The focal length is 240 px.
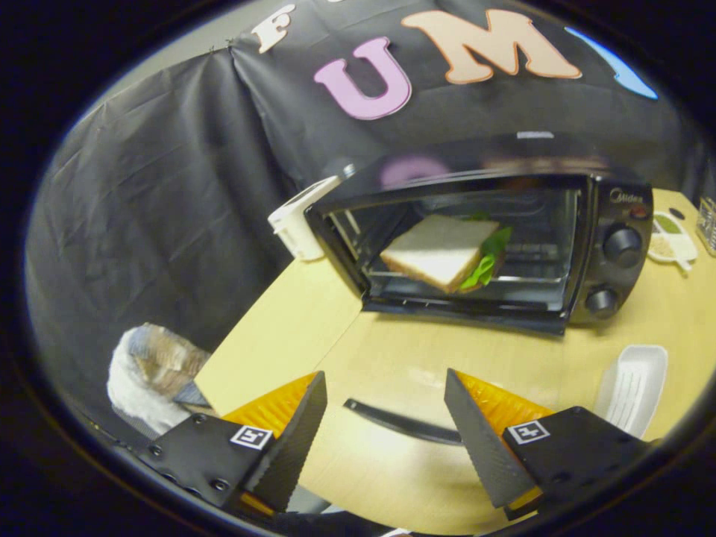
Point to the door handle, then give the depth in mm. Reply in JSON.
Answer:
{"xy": [403, 423], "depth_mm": 211}

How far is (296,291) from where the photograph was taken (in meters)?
0.511

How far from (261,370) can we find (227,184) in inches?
26.66

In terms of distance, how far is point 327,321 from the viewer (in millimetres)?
394

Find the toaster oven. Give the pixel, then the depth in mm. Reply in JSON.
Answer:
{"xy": [494, 245], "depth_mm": 209}

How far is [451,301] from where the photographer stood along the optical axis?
26.7cm

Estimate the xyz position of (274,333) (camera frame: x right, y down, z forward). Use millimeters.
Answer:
(-163, 141, 437)

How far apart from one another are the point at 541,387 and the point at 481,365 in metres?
0.077

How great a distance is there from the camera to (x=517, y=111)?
0.362 m

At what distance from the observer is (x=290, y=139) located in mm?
733

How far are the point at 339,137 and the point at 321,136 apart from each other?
0.067 meters

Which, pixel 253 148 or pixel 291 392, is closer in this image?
pixel 291 392

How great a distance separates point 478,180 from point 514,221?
23.1cm

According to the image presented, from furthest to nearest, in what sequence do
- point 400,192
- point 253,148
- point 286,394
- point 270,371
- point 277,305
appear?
point 253,148 > point 277,305 > point 270,371 > point 400,192 > point 286,394

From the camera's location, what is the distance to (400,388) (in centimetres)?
24.8

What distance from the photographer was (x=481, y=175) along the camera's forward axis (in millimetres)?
149

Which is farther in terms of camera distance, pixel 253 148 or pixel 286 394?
pixel 253 148

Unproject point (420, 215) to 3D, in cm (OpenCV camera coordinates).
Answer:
(10.9, -11.0, 41.6)

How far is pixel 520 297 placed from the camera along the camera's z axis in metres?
0.226
